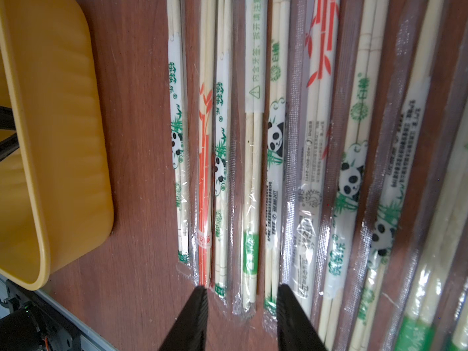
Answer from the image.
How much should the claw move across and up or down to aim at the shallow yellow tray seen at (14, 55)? 141 millimeters to the left, then 87 millimeters up
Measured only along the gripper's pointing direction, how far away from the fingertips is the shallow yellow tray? 86 millimeters
